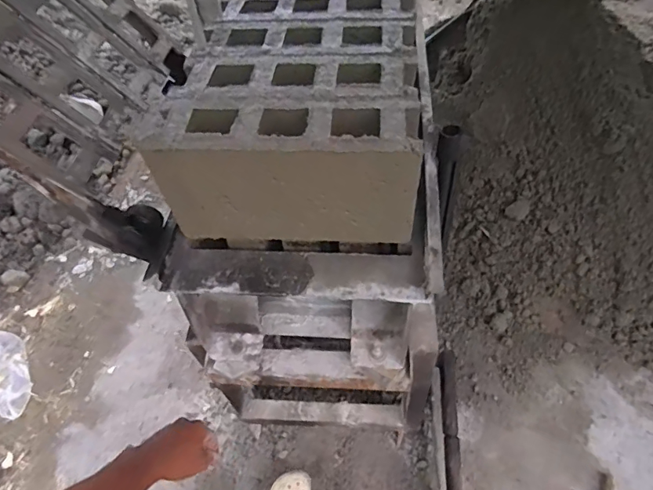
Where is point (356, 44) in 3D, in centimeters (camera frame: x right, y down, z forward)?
(5.2, -35.0, 78.5)

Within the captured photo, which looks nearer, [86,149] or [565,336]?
[86,149]

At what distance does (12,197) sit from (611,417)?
2504mm

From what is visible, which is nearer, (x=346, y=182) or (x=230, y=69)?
(x=346, y=182)

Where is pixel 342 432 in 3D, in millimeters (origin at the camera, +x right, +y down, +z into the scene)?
(49, 554, 1331)

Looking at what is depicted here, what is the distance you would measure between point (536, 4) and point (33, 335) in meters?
2.240

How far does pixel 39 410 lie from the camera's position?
4.848 ft

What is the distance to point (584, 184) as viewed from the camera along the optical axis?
1.573m

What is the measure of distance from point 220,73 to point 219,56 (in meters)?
0.051

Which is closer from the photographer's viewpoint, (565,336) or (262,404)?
(262,404)

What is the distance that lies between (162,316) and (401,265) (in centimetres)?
116.9

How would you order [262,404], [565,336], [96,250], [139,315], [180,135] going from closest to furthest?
1. [180,135]
2. [262,404]
3. [565,336]
4. [139,315]
5. [96,250]

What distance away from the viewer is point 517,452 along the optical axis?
51.01 inches

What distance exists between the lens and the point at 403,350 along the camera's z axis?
90.5 cm

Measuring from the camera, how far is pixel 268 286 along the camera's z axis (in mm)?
758

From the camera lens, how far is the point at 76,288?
70.81 inches

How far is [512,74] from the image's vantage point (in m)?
1.706

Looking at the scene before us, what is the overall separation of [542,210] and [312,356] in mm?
1098

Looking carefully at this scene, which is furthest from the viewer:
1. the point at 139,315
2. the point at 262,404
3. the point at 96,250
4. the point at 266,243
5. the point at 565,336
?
the point at 96,250

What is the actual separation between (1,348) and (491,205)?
1.872 meters

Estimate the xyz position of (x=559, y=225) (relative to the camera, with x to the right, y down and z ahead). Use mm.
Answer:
(814, -69, 1573)

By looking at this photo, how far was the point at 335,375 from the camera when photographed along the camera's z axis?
3.066 feet

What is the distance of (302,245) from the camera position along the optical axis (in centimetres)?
82.9
